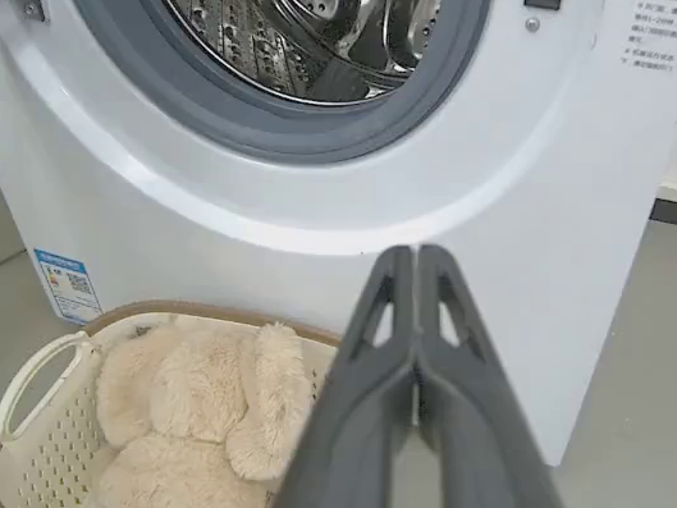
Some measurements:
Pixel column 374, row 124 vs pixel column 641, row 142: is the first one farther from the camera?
Yes.
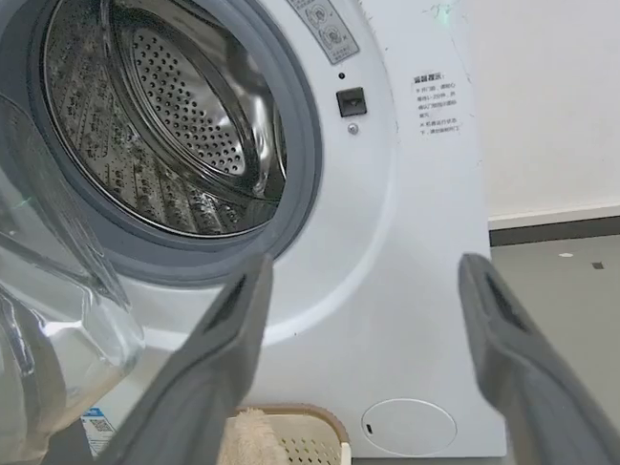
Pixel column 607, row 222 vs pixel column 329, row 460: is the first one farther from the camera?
Yes.
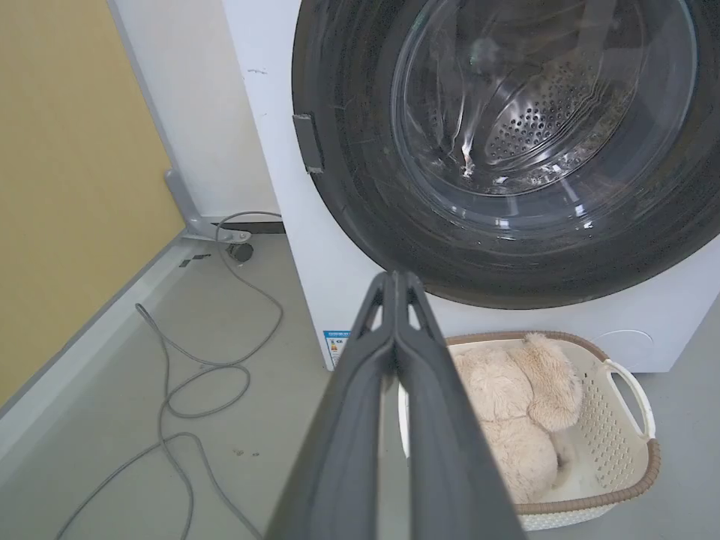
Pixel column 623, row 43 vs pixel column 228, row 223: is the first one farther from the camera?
No.
